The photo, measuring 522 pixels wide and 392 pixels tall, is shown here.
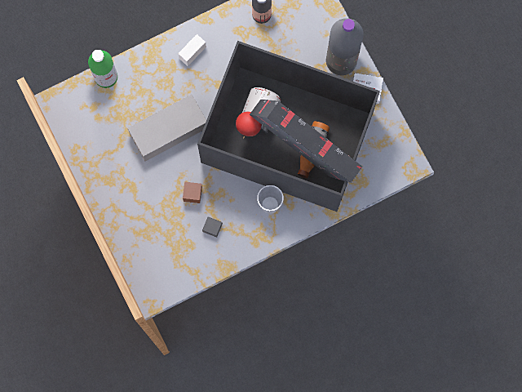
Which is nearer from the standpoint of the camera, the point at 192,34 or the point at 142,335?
the point at 192,34

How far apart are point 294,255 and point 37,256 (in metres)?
0.883

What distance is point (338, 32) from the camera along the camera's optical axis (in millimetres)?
3506

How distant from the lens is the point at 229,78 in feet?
11.894

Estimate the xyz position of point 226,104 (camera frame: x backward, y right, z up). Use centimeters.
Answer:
(-374.2, -9.7, 25.4)

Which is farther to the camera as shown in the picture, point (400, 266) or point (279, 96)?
point (400, 266)

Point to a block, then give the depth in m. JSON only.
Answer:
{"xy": [192, 50], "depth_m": 3.727}

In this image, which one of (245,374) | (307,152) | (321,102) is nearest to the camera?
(307,152)

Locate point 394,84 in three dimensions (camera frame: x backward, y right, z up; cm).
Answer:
(-473.3, 47.0, 39.3)

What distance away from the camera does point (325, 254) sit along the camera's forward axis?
181.54 inches

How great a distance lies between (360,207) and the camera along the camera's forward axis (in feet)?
12.098

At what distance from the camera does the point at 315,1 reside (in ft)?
12.490

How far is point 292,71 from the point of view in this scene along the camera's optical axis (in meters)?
3.620

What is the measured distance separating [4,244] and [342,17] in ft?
5.040

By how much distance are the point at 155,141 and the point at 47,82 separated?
119.5cm

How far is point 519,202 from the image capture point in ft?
15.251

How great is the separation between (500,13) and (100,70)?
177.1 centimetres

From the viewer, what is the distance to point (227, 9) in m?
3.802
